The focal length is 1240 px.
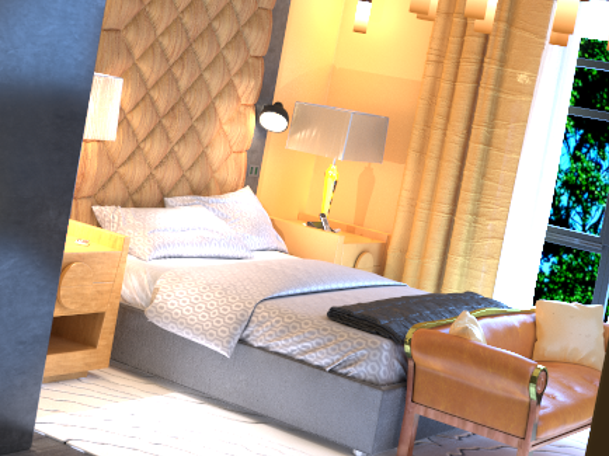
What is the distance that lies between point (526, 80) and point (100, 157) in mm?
2633

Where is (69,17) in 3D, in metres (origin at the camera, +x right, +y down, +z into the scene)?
(-0.85, -0.76, 4.43)

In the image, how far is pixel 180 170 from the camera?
7055 millimetres

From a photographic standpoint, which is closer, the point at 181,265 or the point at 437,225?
the point at 181,265

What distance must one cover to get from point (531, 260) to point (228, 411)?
8.24 feet

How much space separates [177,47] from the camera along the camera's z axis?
6.77 meters

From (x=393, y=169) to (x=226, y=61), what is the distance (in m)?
1.47

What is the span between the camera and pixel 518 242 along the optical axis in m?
7.48

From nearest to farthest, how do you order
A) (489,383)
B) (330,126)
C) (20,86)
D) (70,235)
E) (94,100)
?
(20,86), (489,383), (94,100), (70,235), (330,126)

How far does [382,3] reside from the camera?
812 centimetres

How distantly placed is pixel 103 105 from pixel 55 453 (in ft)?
5.50

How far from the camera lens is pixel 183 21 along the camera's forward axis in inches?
268

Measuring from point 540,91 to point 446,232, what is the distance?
3.38 feet

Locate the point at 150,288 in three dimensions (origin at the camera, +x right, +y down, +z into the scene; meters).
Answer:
(-0.74, 0.29, 6.03)

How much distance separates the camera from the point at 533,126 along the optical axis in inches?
291

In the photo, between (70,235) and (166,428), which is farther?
(70,235)

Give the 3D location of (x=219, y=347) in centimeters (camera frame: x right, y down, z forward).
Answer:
(-39, 54, 568)

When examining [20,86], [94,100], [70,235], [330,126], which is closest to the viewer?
[20,86]

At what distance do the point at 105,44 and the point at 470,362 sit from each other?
2516 millimetres

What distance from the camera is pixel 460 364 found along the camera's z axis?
526 centimetres

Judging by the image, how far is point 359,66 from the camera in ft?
27.0

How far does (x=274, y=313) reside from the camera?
18.6ft

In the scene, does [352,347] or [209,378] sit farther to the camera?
[209,378]
